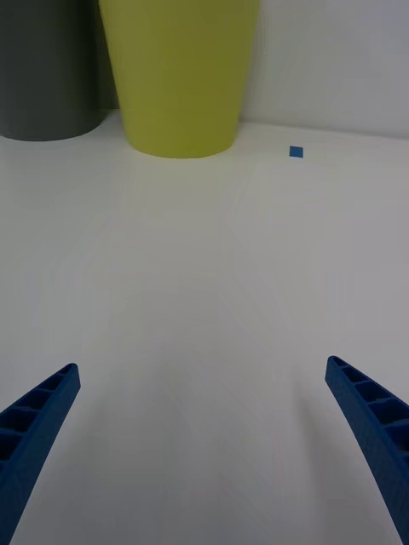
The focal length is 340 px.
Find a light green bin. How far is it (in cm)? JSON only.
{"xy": [181, 77], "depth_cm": 36.8}
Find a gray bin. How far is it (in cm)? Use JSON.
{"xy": [47, 73], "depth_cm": 40.4}
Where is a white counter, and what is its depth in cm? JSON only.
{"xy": [195, 281], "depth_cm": 26.9}
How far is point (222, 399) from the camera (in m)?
0.196
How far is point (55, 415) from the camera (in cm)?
11.9
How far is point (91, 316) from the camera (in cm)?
23.7
